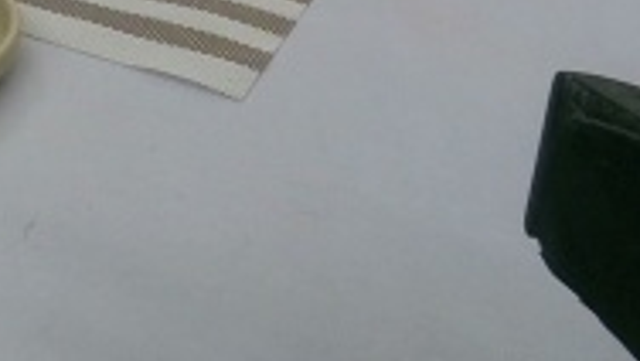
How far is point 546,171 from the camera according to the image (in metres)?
0.105

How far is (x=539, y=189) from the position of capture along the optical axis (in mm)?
107

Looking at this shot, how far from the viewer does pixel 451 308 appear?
0.174m

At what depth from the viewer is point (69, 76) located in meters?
0.214

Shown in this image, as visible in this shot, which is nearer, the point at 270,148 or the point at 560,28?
the point at 270,148

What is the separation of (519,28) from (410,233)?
0.360 feet

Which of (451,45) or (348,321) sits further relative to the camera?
(451,45)

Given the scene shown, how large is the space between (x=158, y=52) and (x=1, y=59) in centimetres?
5.1

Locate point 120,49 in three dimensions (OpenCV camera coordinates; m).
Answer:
(-0.063, -0.041, 0.225)

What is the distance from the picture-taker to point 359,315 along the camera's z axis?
16.9 cm

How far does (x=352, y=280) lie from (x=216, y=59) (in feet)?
0.292

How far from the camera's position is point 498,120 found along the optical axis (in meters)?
0.226

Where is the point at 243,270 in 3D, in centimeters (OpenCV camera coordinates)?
(-1.8, 2.1, 17.2)

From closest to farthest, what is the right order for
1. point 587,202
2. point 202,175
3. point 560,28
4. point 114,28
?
point 587,202, point 202,175, point 114,28, point 560,28

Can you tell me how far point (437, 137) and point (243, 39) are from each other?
0.069 m

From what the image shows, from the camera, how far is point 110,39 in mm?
229

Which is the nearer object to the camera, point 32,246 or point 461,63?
point 32,246

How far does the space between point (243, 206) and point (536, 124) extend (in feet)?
0.303

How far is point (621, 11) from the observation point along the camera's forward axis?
11.12 inches

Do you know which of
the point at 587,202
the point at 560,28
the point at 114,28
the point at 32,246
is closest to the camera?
the point at 587,202

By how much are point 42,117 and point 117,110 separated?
0.021 meters

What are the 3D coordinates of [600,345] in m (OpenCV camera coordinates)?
(0.058, 0.034, 0.173)

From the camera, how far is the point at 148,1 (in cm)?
24.8
